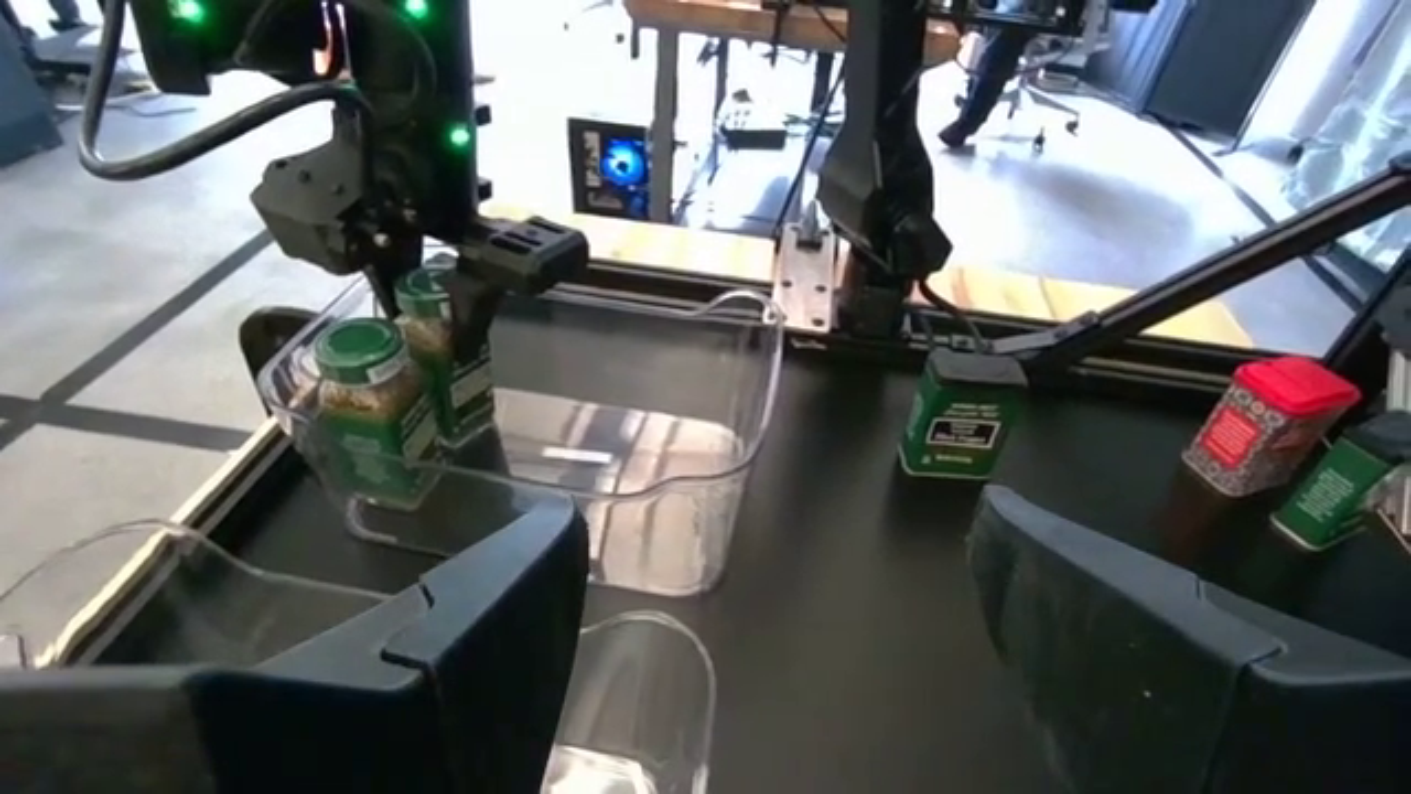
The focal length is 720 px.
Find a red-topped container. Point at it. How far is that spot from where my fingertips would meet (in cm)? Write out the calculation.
Where the fingertips would meet: at (777, 529), depth ≈ 11.0 cm
Red-topped container: at (1286, 400), depth ≈ 44.0 cm
Forward = object depth − fingertip depth = 44.0 − 11.0 = 33.0 cm
Right of the fingertips ≈ 34.8 cm
Down from the fingertips ≈ -2.2 cm
Distance = √(forward² + right² + down²) = √(33.0² + 34.8² + (-2.2)²) = 48.0 cm
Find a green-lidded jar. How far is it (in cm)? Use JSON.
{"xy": [375, 404], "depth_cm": 36.8}
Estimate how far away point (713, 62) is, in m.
2.737
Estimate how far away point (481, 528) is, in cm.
41.4
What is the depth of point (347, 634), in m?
0.064
